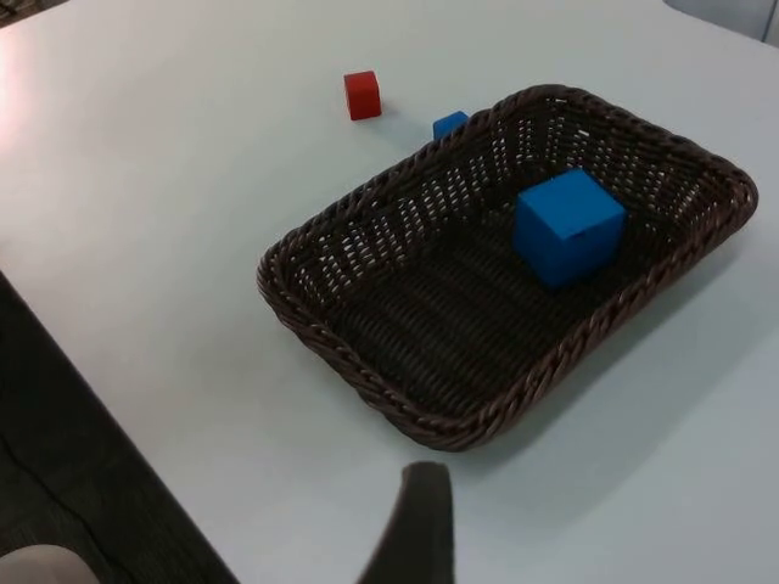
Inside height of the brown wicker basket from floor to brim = 6 cm
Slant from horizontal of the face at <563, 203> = 1 deg
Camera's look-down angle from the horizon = 47 deg
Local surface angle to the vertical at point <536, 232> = 1 deg
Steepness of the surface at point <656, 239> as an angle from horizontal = 11 deg
